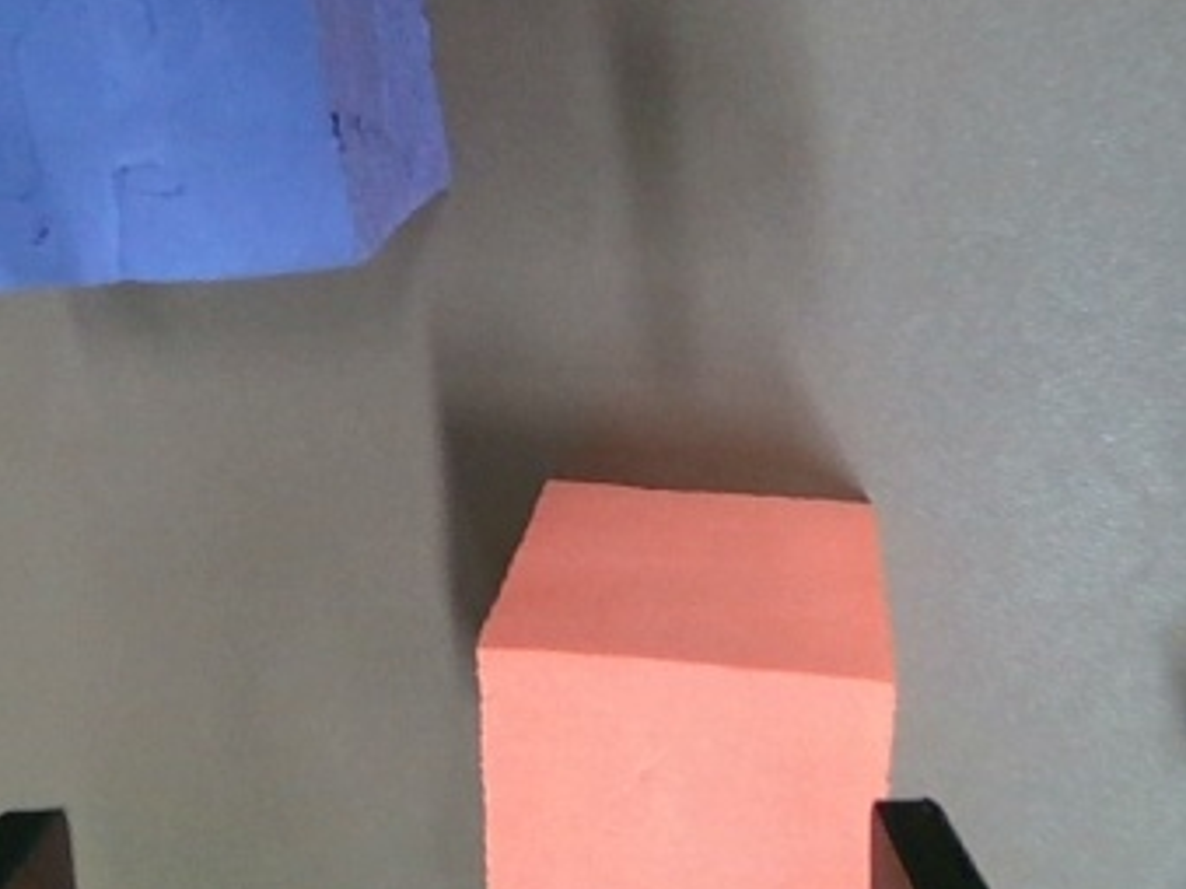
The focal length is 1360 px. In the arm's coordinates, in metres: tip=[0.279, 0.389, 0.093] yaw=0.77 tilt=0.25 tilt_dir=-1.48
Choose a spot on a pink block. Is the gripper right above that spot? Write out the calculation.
Pink block: at (683, 645)
Spot straight below the gripper: (539, 622)
Gap right in the image ~ 0.023 m
Gap up in the image ~ -0.001 m
Image right, in the arm's axes = (cos(yaw), sin(yaw)) = (cos(0.77), sin(0.77)) = (0.718, 0.696)
Image up, in the arm's axes = (-sin(yaw), cos(yaw)) = (-0.696, 0.718)
Move = gap right * image right + gap up * image up = 0.023 * (0.718, 0.696) + (-0.001) * (-0.696, 0.718) = (0.017, 0.015) m
Target = tip + move = (0.279, 0.389) + (0.017, 0.015) = (0.296, 0.404) m
Length of the move = sqrt(0.017**2 + 0.015**2) = 0.023 m
Lined up (within 0.02 m)? 0.023 >= 0.02, so no
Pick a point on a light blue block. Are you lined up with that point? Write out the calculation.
Light blue block: at (162, 33)
Spot straight below the gripper: (539, 622)
Gap right in the image ~ -0.047 m
Gap up in the image ~ 0.090 m
Image right, in the arm's axes = (cos(yaw), sin(yaw)) = (cos(0.77), sin(0.77)) = (0.718, 0.696)
Image up, in the arm's axes = (-sin(yaw), cos(yaw)) = (-0.696, 0.718)
Move = gap right * image right + gap up * image up = -0.047 * (0.718, 0.696) + 0.090 * (-0.696, 0.718) = (-0.096, 0.032) m
Target = tip + move = (0.279, 0.389) + (-0.096, 0.032) = (0.183, 0.421) m
Length of the move = sqrt((-0.096)**2 + 0.032**2) = 0.101 m
Lined up (within 0.02 m)? 0.101 >= 0.02, so no
